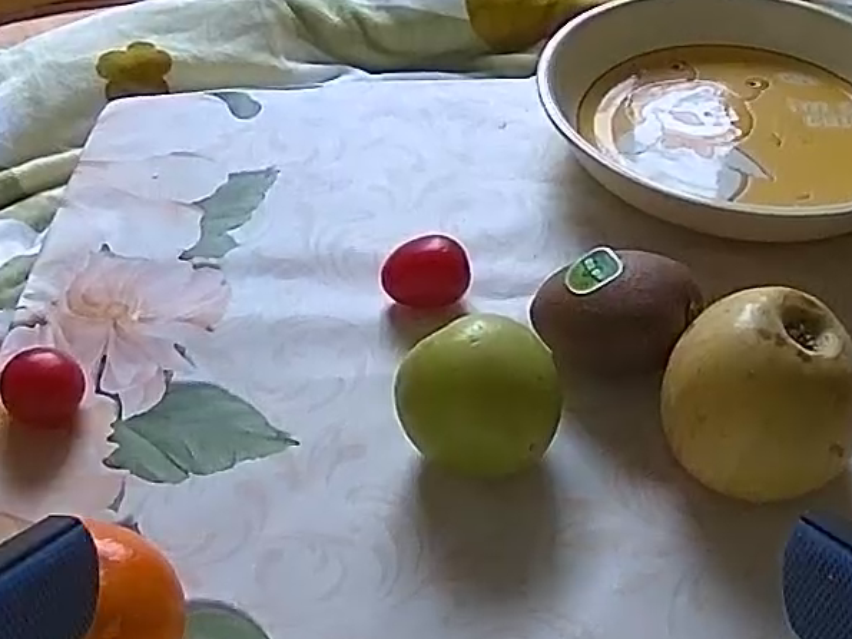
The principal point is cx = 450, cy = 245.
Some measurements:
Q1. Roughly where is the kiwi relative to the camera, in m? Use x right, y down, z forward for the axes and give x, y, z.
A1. (0.058, 0.010, 0.367)

